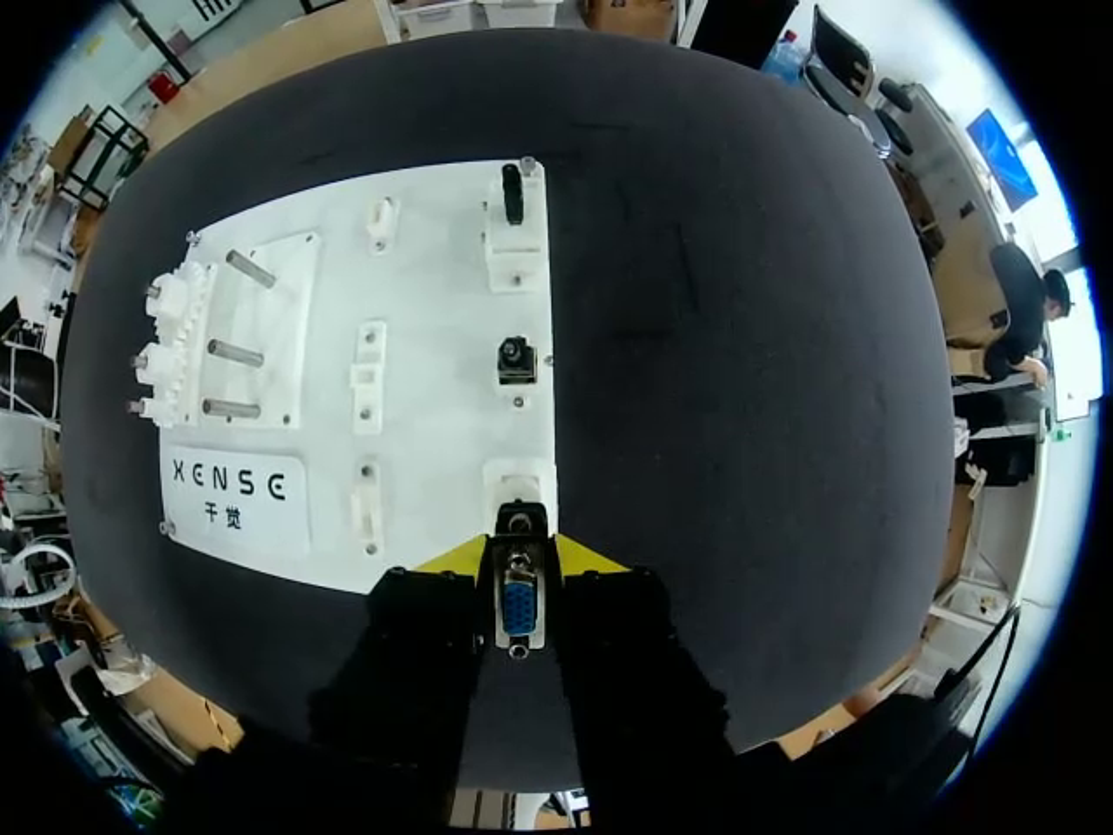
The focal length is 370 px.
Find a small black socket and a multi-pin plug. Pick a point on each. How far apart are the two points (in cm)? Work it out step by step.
Small black socket: pixel (517, 360), depth ≈ 15.6 cm
Multi-pin plug: pixel (520, 613), depth ≈ 8.7 cm
Difference in the image plane ≈ 7.4 cm
Depth difference = 15.6 - 8.7 = 6.9 cm
Straight-line distance = √(difference in the image plane² + depth difference²) = √(7.4² + 6.9²) = 10.1 cm
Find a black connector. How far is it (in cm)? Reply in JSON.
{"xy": [517, 192], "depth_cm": 14.1}
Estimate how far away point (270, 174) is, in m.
0.20
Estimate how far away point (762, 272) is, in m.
0.20
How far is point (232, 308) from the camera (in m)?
0.18
